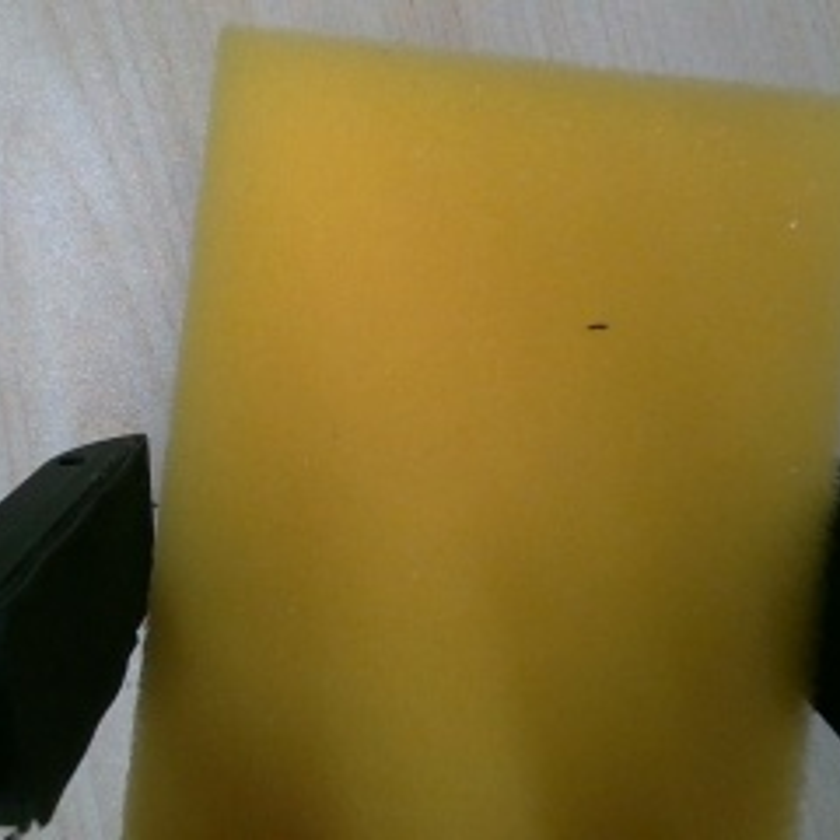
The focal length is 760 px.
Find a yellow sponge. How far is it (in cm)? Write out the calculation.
Position in the image: (505, 474)
Opposite edges: (174, 432), (827, 508)
Size in pixels = sqrt((827 - 174)**2 + (508 - 432)**2) = 657 px
Actual size ~ 5.9 cm
Distance = focal length * actual size / size in pixels = 760 * 5.9 / 657 = 6.8 cm
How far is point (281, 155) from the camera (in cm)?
7.8
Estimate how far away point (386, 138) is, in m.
0.078
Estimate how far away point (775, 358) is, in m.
0.068
